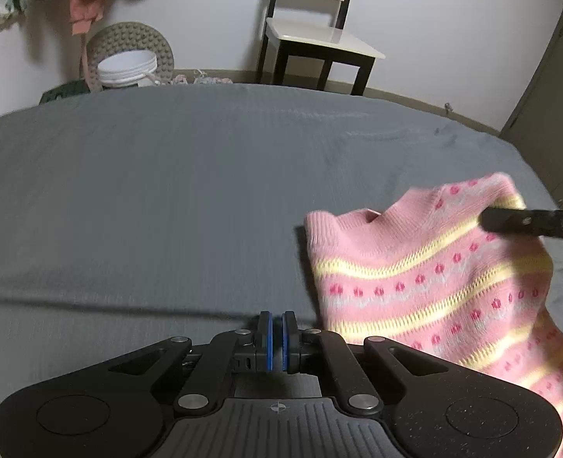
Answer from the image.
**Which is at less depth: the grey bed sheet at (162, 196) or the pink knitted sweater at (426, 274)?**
pink knitted sweater

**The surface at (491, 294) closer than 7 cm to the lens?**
No.

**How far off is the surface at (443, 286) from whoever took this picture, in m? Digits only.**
0.171

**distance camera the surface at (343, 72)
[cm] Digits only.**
139.5

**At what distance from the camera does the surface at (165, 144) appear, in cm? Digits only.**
25.6

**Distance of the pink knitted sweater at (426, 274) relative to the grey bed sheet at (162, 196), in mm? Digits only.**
204

